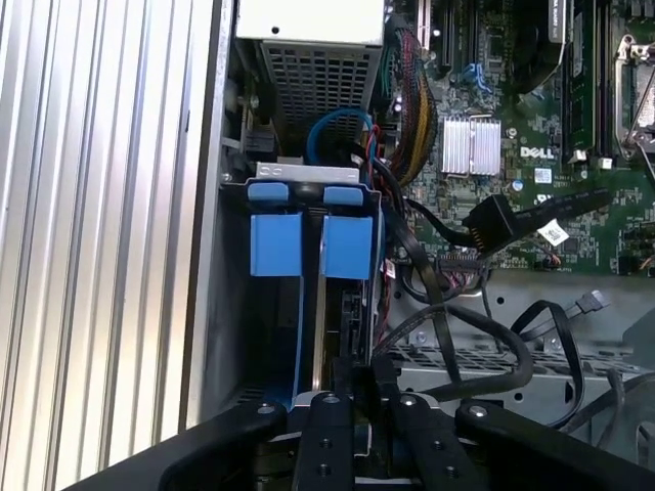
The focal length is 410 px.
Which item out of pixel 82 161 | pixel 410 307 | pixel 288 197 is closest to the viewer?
pixel 288 197

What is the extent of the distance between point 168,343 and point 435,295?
22.8 cm

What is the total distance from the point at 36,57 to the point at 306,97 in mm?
282

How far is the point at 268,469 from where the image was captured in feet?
0.328

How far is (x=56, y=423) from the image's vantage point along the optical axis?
0.321 m

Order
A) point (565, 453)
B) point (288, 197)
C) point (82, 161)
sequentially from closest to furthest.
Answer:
point (565, 453) → point (288, 197) → point (82, 161)

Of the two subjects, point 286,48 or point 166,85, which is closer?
point 286,48

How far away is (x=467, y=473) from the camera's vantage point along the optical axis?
7.6 centimetres

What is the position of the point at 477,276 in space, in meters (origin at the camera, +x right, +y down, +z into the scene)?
(0.116, 0.021, 0.315)

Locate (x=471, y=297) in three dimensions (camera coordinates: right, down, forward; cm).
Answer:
(11.2, 3.7, 31.7)

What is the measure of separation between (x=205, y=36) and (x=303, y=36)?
0.745ft

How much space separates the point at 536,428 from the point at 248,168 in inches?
6.04

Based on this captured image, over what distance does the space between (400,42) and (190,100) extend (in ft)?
0.625

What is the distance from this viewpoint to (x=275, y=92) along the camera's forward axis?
21.0 cm

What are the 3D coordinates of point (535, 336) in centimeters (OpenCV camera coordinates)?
(15.9, 6.6, 30.7)

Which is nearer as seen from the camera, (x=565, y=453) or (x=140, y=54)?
(x=565, y=453)

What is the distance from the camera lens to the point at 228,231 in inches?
7.17

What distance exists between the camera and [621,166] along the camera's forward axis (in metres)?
0.311

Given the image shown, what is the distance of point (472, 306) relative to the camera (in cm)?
31.5

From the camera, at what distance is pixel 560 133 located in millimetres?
312

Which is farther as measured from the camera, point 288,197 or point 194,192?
point 194,192

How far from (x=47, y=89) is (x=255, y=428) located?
0.377m

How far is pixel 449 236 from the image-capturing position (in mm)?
303
